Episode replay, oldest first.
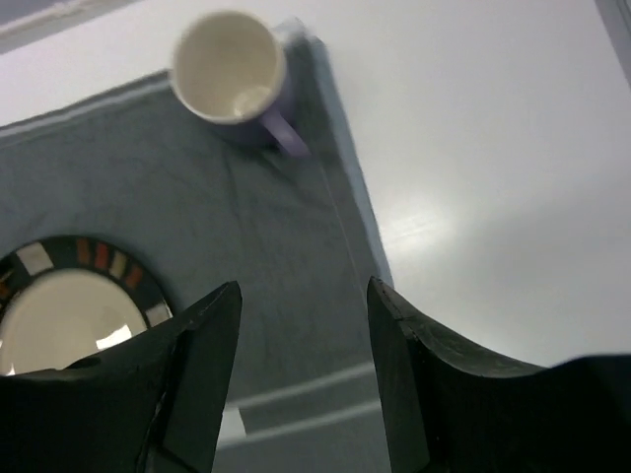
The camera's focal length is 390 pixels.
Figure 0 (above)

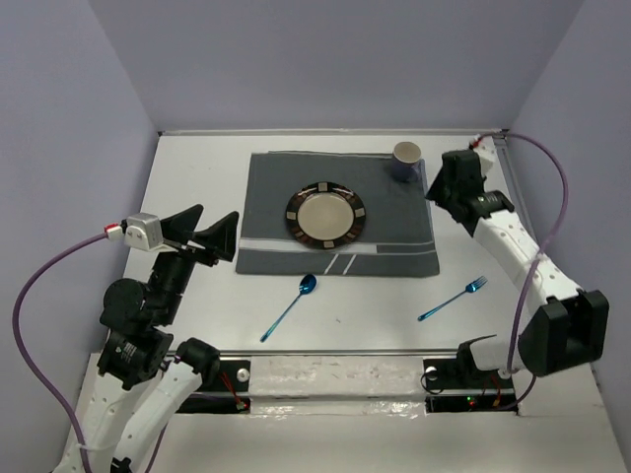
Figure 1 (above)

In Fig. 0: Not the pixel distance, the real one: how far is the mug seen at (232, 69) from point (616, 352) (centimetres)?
38.9 cm

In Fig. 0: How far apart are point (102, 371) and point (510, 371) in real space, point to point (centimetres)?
6.9 cm

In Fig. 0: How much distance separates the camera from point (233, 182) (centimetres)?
35.9 cm

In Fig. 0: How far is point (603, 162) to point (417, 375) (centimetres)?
35.4 cm

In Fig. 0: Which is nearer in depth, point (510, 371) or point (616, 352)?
Point (510, 371)

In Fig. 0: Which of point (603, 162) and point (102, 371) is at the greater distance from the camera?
Point (603, 162)

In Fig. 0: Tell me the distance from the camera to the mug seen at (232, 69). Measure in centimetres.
30.5 cm

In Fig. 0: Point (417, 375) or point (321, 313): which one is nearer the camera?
Point (417, 375)

